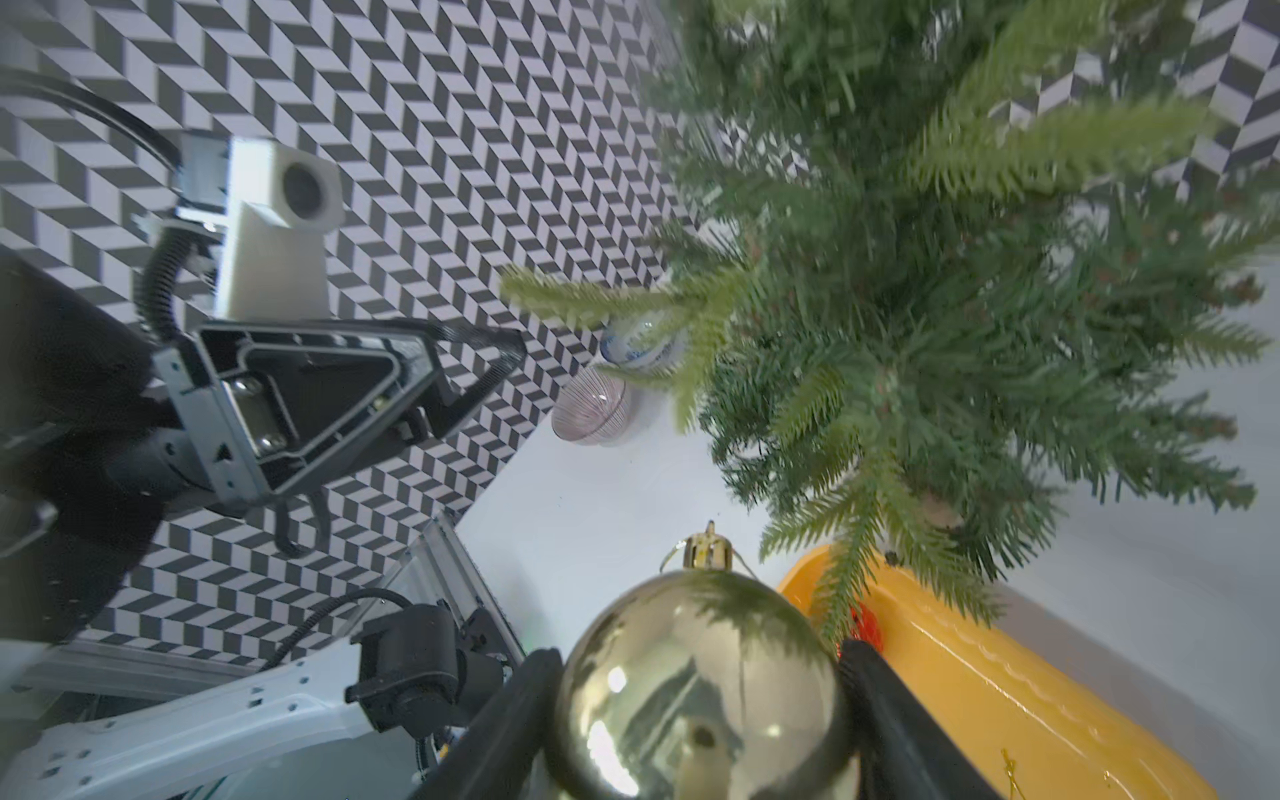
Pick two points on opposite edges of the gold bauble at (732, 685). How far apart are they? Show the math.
True size ≈ 4.5 cm
Edges: (561, 685), (838, 685)
Size in pixels = 838 - 561 = 277 px
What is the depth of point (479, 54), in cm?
52.8
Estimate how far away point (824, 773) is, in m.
0.066
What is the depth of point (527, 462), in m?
0.621
